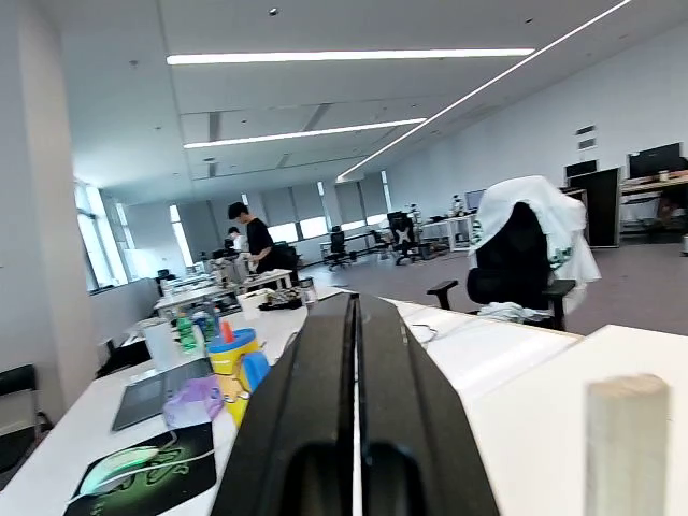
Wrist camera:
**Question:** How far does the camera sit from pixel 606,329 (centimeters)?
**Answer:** 66.8 cm.

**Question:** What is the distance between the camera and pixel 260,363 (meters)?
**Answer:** 0.539 m.

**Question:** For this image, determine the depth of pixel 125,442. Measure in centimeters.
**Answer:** 65.5 cm.

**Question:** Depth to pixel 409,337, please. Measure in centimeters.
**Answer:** 7.2 cm.

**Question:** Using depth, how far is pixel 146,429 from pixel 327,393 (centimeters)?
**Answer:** 80.5 cm.

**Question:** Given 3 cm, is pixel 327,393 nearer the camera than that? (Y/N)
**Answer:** N.

